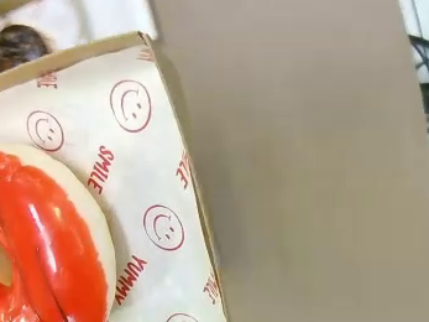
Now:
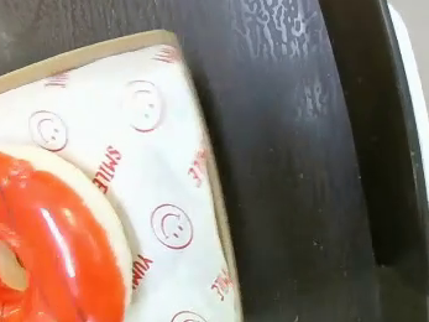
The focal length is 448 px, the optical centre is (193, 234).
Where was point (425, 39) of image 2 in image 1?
out of view
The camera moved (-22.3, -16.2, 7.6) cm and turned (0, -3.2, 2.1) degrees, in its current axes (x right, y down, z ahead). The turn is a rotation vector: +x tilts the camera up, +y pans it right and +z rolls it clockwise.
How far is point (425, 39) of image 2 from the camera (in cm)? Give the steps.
In image 1: out of view, so can't triangulate
Estimated depth ≈ 31.1 cm
